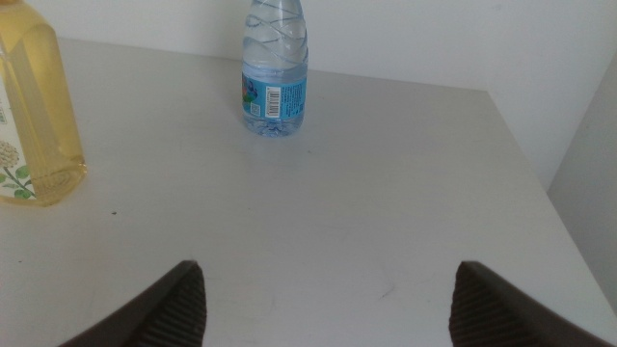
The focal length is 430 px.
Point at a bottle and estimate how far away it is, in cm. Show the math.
Location: (275, 53)
Edges: (243, 67), (307, 69)
Span in the image = sqrt((307 - 243)^2 + (69 - 67)^2) = 64 px
Real span: about 6.1 cm
Distance = focal length * real span / span in the image = 430 * 6.1 / 64 = 41.0 cm
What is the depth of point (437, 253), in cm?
33.0
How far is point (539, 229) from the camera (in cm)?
36.4
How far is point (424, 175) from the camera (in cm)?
41.8
